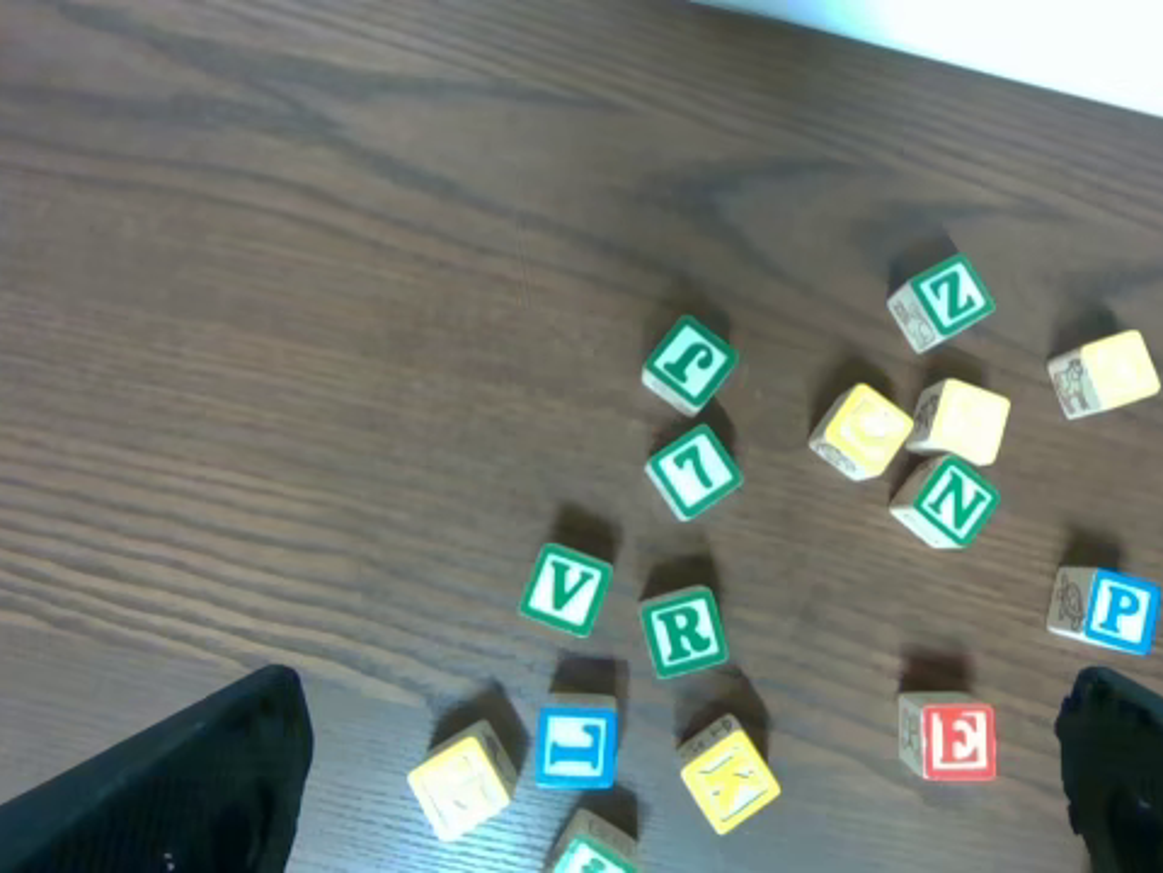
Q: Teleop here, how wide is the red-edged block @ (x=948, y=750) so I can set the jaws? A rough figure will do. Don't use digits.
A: four centimetres
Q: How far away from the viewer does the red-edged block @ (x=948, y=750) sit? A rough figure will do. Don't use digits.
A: thirty-two centimetres
